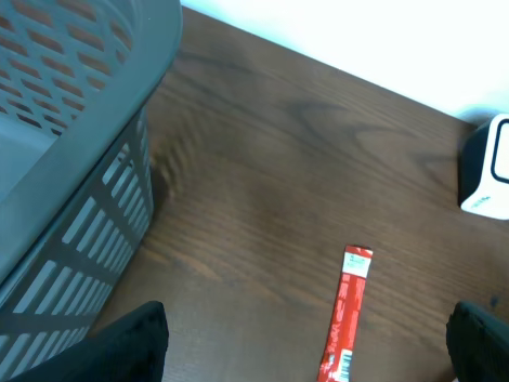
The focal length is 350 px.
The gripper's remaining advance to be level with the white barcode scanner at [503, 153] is 36.2 cm.
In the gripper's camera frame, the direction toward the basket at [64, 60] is up.
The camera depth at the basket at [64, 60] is 24.7 cm.
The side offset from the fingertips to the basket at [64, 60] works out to 17.2 cm to the left.
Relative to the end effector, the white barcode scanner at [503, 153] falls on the right.
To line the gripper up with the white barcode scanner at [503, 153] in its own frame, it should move 25.3 cm to the right and 7.9 cm down.
